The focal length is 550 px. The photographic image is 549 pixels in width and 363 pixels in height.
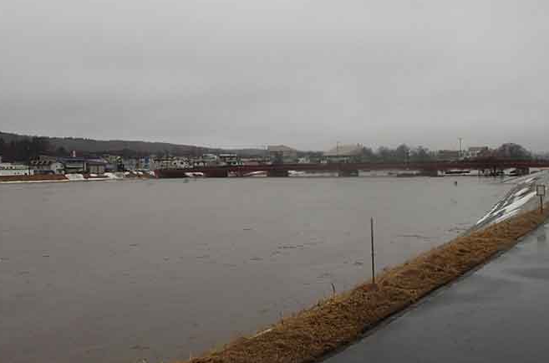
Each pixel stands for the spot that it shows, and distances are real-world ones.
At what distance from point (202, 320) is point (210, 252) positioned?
814cm

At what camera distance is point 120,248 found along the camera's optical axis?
18436 mm

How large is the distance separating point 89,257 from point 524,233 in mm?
12631

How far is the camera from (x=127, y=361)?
7172 millimetres

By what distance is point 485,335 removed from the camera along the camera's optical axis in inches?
264

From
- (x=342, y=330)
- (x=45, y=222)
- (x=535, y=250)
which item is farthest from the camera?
(x=45, y=222)

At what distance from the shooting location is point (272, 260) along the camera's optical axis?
50.8ft

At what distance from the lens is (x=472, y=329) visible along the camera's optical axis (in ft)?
23.1

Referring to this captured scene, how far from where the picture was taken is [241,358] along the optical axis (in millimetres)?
5848

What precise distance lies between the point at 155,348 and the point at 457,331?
4.06 m

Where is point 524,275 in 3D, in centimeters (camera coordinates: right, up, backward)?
(447, -171, -1024)

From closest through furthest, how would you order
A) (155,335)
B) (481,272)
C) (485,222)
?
(155,335) → (481,272) → (485,222)

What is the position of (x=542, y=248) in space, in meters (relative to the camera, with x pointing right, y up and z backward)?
(6.09, -1.56, -13.07)

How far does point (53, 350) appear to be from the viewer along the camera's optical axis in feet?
25.3

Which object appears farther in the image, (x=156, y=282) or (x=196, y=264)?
(x=196, y=264)

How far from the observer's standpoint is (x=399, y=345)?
21.0 ft

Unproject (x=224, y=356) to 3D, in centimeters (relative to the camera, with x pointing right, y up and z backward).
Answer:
(-55, -191, -592)

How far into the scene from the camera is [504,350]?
613 centimetres

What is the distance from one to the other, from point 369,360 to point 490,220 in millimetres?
20459

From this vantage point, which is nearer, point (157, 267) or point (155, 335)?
point (155, 335)

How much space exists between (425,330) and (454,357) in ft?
3.43

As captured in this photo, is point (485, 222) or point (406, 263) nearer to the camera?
point (406, 263)

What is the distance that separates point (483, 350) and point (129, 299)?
706 centimetres
